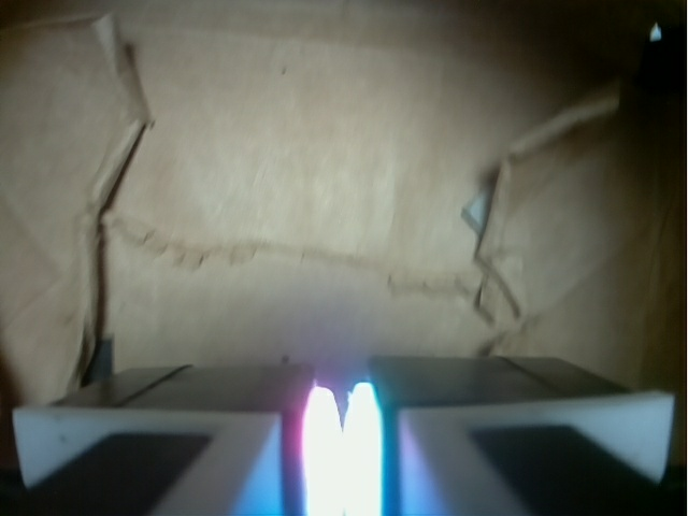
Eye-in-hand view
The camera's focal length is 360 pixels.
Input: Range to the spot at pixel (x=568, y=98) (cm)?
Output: 9.8 cm
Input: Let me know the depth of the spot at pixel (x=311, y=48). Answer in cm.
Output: 9.7 cm
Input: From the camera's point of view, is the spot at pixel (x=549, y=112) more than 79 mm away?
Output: Yes
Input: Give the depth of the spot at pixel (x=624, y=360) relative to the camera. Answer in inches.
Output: 3.8 in
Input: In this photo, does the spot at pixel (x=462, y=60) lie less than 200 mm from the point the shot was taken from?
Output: Yes
